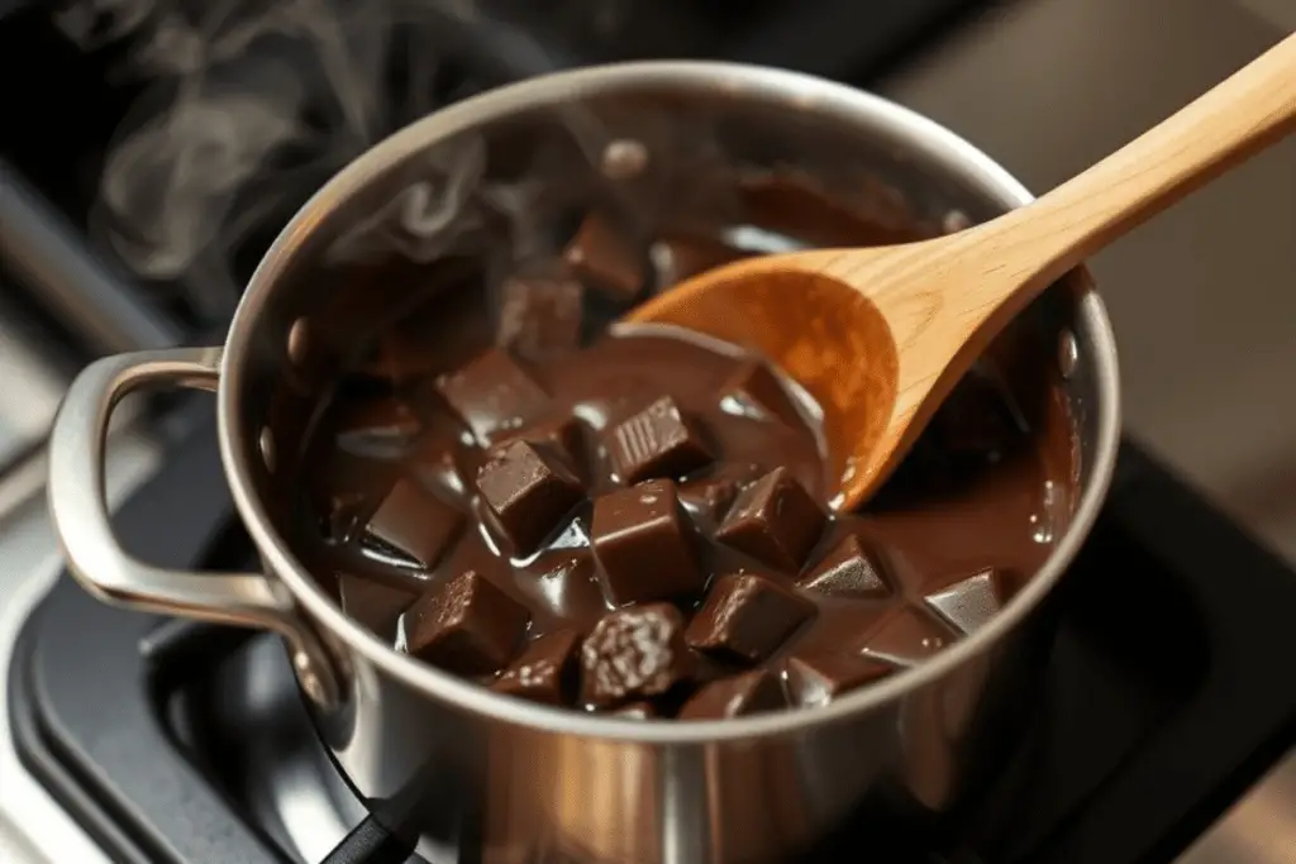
how wide the chocolate chunk at [644, 544] is, in cm? Answer in a sentence.
In reality, the chocolate chunk at [644, 544] is 1.7 centimetres wide.
Find the distance between the chocolate chunk at [644, 544] and the camera. Answer in cm. Answer in a sentence.
The distance between the camera and the chocolate chunk at [644, 544] comes out to 39.7 centimetres.
